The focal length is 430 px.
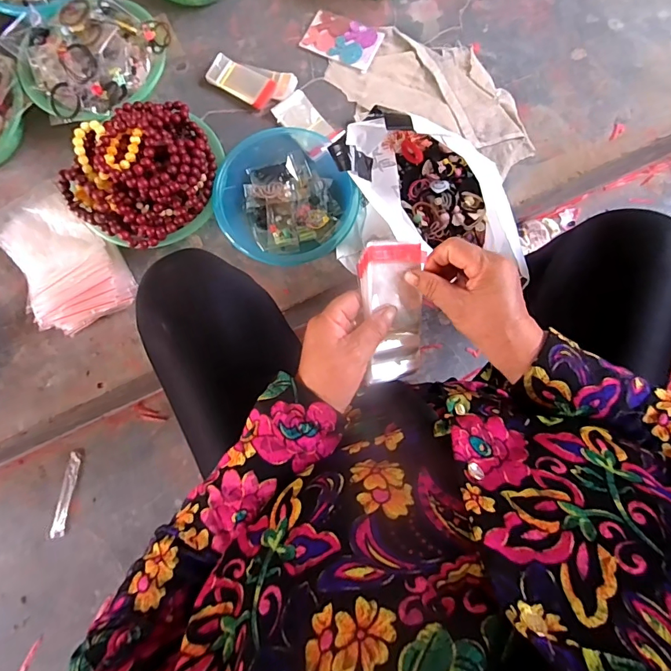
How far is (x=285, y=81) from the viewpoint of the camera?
0.739 m

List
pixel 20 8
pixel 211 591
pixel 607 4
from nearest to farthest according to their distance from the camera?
1. pixel 211 591
2. pixel 20 8
3. pixel 607 4

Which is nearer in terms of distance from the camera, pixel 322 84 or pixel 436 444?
pixel 436 444

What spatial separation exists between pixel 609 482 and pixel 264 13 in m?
0.927

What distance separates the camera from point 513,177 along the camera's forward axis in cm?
74.3

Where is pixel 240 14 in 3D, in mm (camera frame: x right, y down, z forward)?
(-184, -625, 775)

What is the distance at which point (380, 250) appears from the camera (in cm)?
36.3

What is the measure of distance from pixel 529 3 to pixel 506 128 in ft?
0.972

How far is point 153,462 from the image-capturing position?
887mm

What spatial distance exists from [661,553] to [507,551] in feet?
0.235

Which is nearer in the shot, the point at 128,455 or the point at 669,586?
the point at 669,586

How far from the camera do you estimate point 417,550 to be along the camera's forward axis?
0.244m

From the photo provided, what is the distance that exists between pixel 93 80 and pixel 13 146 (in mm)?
184

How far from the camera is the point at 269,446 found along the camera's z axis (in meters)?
0.341

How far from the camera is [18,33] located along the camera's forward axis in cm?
67.6

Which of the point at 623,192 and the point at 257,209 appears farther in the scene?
the point at 623,192

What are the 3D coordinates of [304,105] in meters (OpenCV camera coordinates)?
(-0.056, -0.415, 0.734)

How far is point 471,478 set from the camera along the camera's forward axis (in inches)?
10.68

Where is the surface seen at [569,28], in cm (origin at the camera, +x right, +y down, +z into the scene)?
(46.1, -60.7, 78.3)

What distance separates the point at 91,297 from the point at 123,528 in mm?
470

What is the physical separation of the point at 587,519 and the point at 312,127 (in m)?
0.699

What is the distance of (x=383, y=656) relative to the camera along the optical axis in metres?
0.200

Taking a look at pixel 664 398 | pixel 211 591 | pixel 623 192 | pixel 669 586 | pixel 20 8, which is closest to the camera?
pixel 669 586
